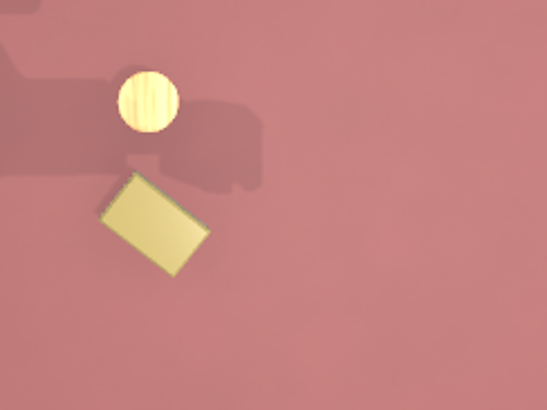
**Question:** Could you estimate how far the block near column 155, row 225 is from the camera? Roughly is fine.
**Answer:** It's roughly 294 mm from the lens.

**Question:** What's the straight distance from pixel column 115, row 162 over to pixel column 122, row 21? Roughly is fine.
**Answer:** Around 58 mm.

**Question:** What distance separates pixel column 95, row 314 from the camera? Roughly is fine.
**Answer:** The depth is 310 mm.

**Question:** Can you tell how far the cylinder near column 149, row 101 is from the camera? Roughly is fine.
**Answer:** I'd estimate 277 mm.

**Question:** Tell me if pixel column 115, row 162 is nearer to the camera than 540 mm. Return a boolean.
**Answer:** True

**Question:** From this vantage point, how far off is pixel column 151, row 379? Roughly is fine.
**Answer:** Close to 318 mm.

